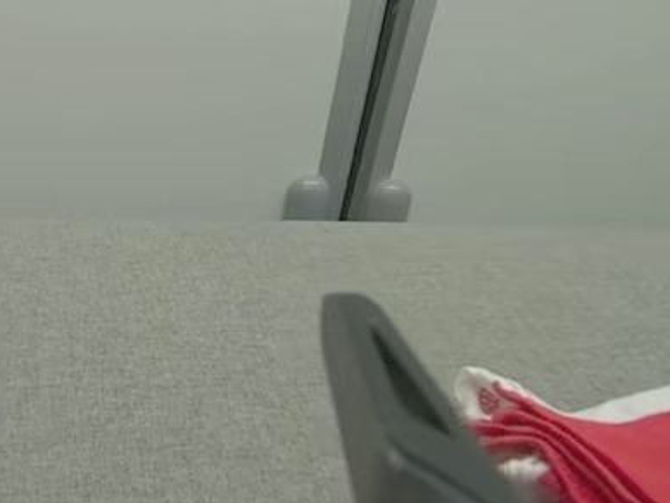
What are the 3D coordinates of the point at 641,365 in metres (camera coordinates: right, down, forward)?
(0.113, 0.043, 0.342)

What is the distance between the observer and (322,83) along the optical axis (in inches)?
28.36

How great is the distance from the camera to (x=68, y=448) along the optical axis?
0.245 m

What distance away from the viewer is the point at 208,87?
69.4 cm

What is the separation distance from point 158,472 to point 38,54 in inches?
19.14

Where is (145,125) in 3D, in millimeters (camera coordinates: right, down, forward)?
(-157, -106, 694)

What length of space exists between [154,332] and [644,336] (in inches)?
7.69

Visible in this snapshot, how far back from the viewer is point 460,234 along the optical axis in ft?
1.441

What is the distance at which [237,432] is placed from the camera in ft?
0.873

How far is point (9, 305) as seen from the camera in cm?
31.0

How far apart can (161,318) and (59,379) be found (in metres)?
0.054

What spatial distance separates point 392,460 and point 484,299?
11.55 inches

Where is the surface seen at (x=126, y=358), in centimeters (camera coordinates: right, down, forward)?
(-7.2, 3.8, 29.0)

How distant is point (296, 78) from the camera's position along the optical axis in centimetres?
71.0

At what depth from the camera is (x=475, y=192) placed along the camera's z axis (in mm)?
817

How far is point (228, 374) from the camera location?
29.2 cm

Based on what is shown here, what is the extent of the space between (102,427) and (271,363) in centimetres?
6.9

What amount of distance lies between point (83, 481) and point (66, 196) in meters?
0.511
